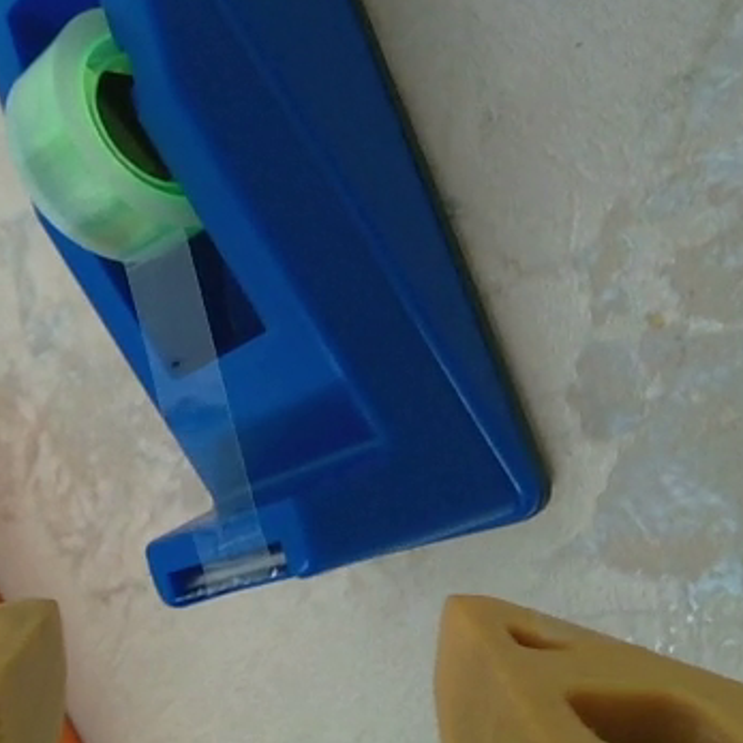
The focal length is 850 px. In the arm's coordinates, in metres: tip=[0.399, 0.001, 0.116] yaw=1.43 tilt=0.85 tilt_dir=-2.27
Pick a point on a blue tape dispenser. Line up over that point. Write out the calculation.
Blue tape dispenser: at (296, 144)
Spot straight below the gripper: (613, 479)
Gap right in the image ≈ -0.043 m
Gap up in the image ≈ 0.065 m
Image right, in the arm's axes = (cos(yaw), sin(yaw)) = (cos(1.43), sin(1.43)) = (0.140, 0.990)
Image up, in the arm's axes = (-sin(yaw), cos(yaw)) = (-0.990, 0.140)
Move = gap right * image right + gap up * image up = -0.043 * (0.140, 0.990) + 0.065 * (-0.990, 0.140) = (-0.070, -0.033) m
Target = tip + move = (0.399, 0.001) + (-0.070, -0.033) = (0.329, -0.032) m
Distance to move = sqrt((-0.070)^2 + (-0.033)^2) = 0.077 m
Lined up before the move (within 0.02 m)? 0.077 >= 0.02, so no
